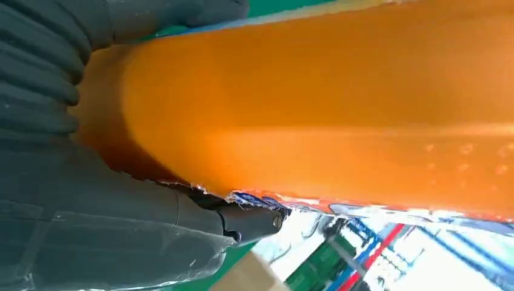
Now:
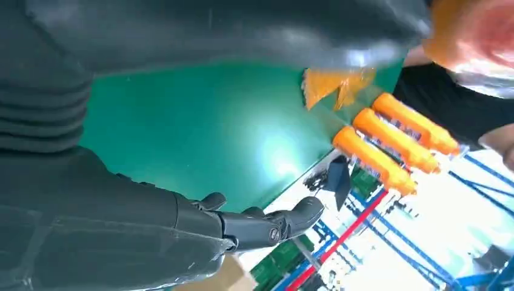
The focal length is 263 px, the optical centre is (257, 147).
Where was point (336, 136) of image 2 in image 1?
hidden
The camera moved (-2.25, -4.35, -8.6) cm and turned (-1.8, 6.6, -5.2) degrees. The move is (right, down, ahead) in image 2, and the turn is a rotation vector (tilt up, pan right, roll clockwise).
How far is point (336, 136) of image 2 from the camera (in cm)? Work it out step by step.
Same point in image 1: hidden, so can't triangulate
Depth: about 86.1 cm
